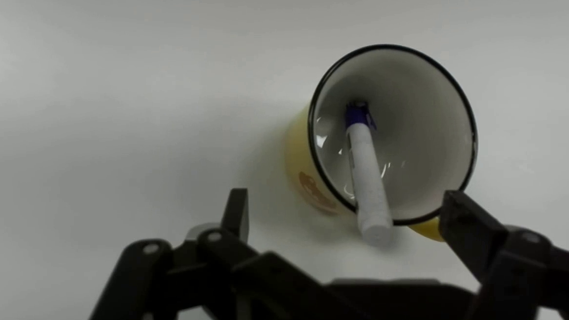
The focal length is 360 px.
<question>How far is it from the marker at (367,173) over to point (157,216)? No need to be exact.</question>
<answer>141 mm</answer>
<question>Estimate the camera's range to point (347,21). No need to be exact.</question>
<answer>282 mm</answer>
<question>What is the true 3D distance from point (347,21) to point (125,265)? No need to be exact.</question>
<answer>247 mm</answer>
